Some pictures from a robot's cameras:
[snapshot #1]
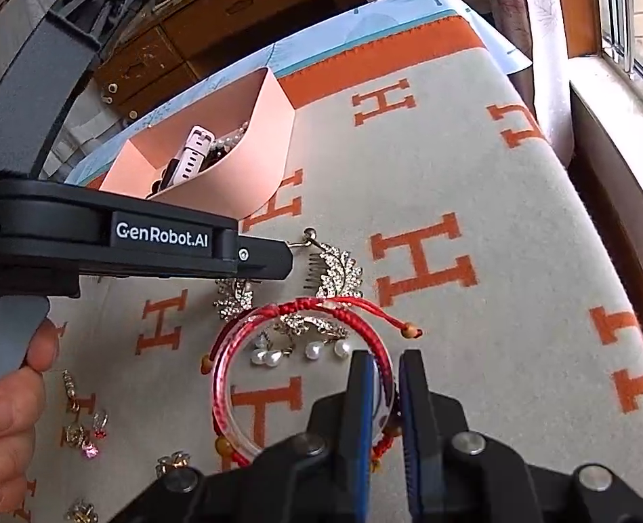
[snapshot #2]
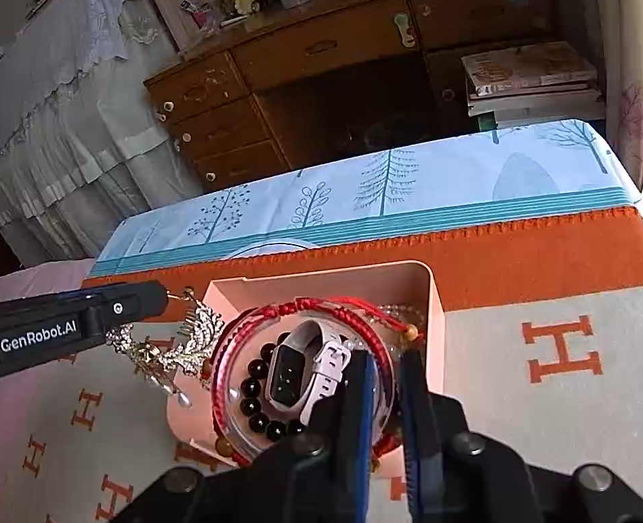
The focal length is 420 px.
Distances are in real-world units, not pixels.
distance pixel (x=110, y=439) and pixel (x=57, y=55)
Going straight from pixel (x=110, y=439) to pixel (x=57, y=55) covers 58.0 inches.
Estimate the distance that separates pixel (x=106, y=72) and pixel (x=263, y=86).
The distance of pixel (x=106, y=72) from pixel (x=263, y=86) is about 22.7 inches.
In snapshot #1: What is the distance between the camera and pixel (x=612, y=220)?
The depth of pixel (x=612, y=220) is 25.8 inches.
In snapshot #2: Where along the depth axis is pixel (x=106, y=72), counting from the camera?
In camera coordinates, pixel (x=106, y=72) has a depth of 44.9 inches.
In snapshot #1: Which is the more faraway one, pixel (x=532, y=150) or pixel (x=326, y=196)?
Given pixel (x=532, y=150) and pixel (x=326, y=196), the farther one from the lens is pixel (x=326, y=196).
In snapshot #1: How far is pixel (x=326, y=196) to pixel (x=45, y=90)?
Measured point to point, pixel (x=326, y=196) and pixel (x=45, y=90) are 7.0 inches apart.
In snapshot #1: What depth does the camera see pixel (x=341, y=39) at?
From the lens, pixel (x=341, y=39) is about 15.7 inches away.
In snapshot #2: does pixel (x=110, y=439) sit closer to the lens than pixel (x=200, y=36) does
yep
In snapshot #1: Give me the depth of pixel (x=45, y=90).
In camera coordinates, pixel (x=45, y=90) has a depth of 3.7 inches.
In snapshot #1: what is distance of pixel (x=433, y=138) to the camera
The camera sees pixel (x=433, y=138) at a depth of 9.3 inches.
